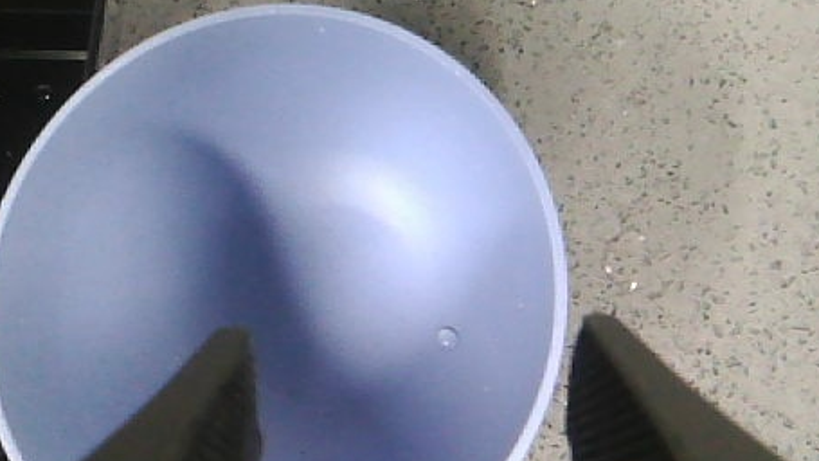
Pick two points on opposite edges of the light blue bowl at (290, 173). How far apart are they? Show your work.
True size ≈ 14.8 cm
Opposite edges: (24, 163), (539, 425)
Apparent size = √((539 − 24)² + (425 − 163)²) = 578 px
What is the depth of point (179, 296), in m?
0.277
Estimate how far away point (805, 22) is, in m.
0.297
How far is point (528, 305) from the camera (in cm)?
22.9
